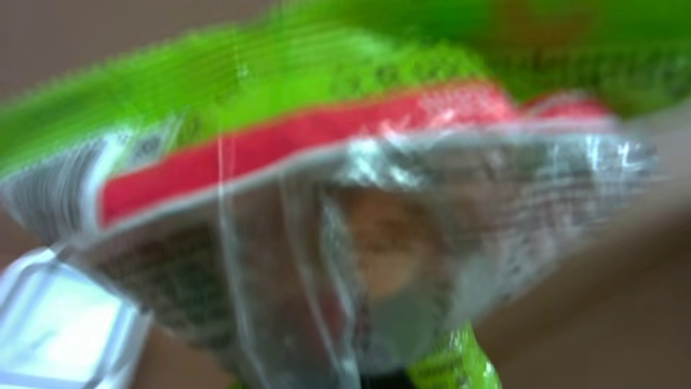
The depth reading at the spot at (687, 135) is 18.5 inches.
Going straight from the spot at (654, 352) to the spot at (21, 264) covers 34.1 inches.
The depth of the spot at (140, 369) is 13.6 inches.
